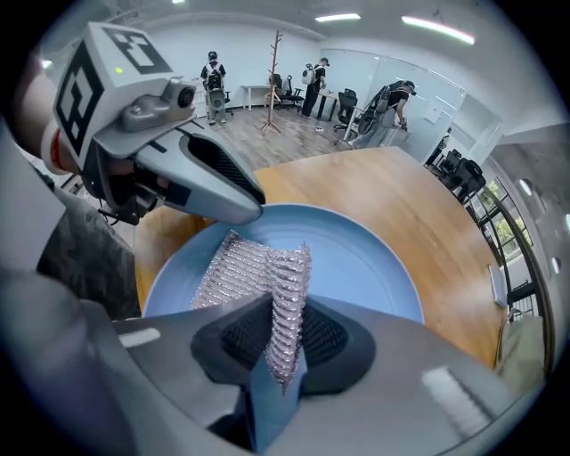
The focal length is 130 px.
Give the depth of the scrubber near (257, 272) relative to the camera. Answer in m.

Approximately 0.122 meters

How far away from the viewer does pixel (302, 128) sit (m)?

Approximately 2.434 meters

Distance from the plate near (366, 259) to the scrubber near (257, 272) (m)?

Approximately 0.118 meters

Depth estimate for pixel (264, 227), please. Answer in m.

Approximately 0.142 meters

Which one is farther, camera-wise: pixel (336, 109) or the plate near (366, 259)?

Pixel (336, 109)

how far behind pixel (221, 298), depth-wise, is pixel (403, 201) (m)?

Approximately 0.123 meters

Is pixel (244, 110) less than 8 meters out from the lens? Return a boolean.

True

